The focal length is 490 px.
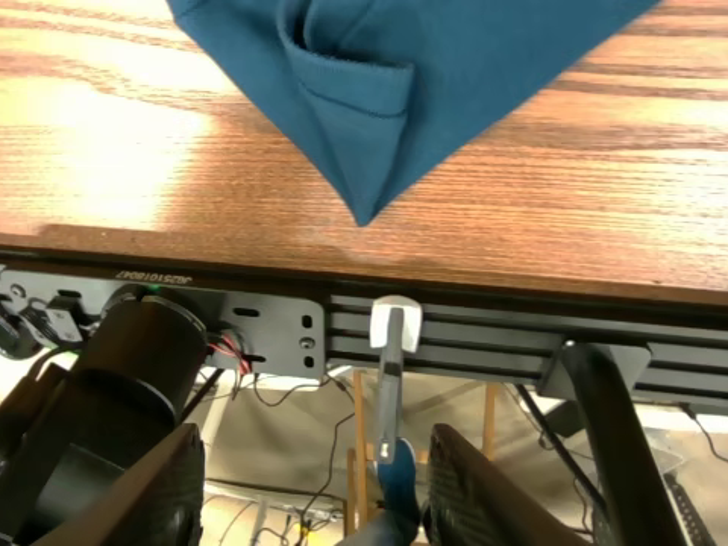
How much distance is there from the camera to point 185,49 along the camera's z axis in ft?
0.689

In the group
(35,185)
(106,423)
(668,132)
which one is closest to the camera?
(106,423)

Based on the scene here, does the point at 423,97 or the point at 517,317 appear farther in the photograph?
the point at 517,317

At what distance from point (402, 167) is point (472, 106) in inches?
1.59

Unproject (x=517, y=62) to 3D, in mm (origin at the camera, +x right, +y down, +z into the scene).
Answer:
(58, -80, 193)

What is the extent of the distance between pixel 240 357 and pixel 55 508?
0.140 m

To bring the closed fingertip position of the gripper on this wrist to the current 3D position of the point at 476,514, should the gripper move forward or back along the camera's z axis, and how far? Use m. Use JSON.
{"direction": "back", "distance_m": 0.026}

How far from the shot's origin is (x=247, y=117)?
22.8cm

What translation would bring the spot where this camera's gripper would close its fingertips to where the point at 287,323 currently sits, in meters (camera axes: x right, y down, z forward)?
(-0.033, -0.006, 0.177)

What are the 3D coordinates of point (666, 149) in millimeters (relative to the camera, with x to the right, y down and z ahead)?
(129, -53, 221)

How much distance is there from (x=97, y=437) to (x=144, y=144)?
0.144 metres

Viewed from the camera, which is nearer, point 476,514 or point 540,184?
point 476,514

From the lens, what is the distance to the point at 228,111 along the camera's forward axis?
227mm

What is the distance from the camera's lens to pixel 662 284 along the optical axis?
0.876ft

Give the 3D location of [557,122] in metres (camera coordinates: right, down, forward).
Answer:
(0.082, -0.064, 0.217)

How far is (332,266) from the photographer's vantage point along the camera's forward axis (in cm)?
28.2

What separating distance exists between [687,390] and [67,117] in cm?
36.5

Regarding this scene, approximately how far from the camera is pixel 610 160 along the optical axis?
0.226 meters

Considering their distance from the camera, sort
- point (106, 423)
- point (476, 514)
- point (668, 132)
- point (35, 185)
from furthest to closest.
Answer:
point (35, 185), point (668, 132), point (106, 423), point (476, 514)

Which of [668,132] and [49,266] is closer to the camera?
[668,132]

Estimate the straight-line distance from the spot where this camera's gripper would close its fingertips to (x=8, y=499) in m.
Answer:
0.134

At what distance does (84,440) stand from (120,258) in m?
0.145

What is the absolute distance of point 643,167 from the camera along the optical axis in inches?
8.94

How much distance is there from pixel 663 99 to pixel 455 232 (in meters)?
0.102

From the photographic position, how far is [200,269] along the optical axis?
11.06 inches

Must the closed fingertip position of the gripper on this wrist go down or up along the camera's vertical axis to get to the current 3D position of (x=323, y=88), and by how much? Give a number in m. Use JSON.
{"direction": "up", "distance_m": 0.104}

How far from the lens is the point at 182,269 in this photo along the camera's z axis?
0.916 ft
